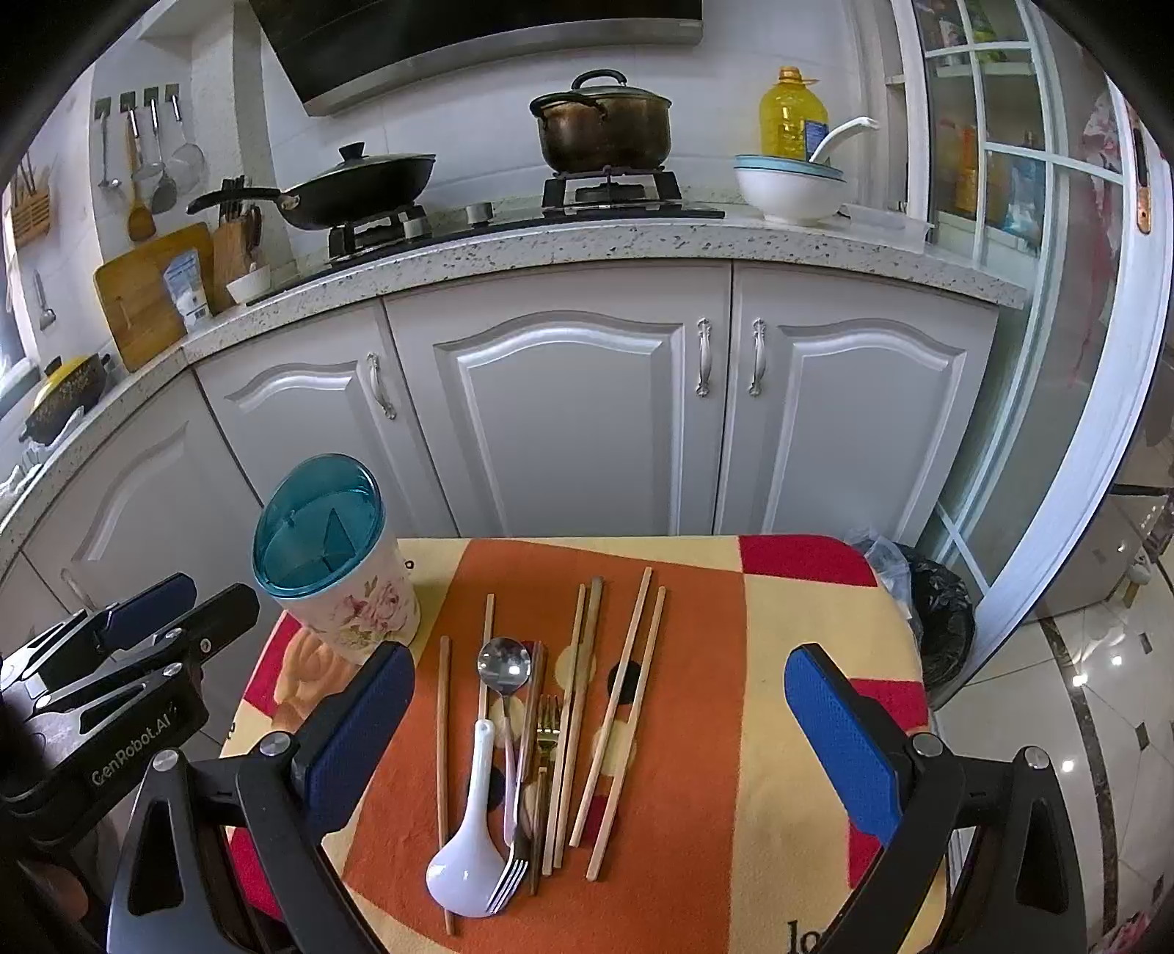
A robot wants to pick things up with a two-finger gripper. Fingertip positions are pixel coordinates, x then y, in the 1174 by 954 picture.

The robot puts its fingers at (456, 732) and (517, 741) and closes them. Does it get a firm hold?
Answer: Yes

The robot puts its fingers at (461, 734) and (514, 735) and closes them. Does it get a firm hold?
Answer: Yes

